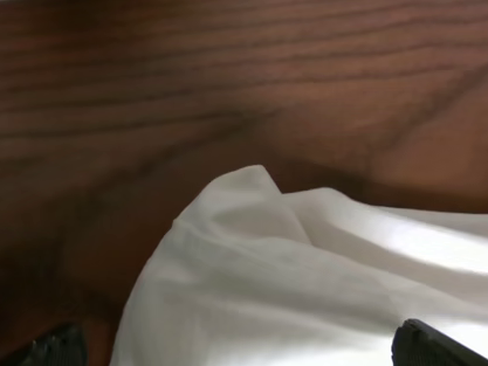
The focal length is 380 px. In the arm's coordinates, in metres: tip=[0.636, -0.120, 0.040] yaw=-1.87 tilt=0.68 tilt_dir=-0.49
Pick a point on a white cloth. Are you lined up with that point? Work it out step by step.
White cloth: pixel (287, 277)
Spot straight below the gripper: (226, 329)
Gap right in the image: about 0.020 m
Gap up in the image: about 0.016 m
Image right, in the arm's axes = (cos(yaw), sin(yaw)) = (cos(-1.87), sin(-1.87)) = (-0.295, -0.956)
Image up, in the arm's axes = (-sin(yaw), cos(yaw)) = (0.956, -0.295)
Move = gap right * image right + gap up * image up = 0.020 * (-0.295, -0.956) + 0.016 * (0.956, -0.295) = (0.009, -0.024) m
New position = tip + move = (0.636, -0.120) + (0.009, -0.024) = (0.645, -0.144) m
Length of the move = sqrt(0.009^2 + (-0.024)^2) = 0.026 m
Lined up (within 0.02 m)? 0.026 >= 0.02, so no
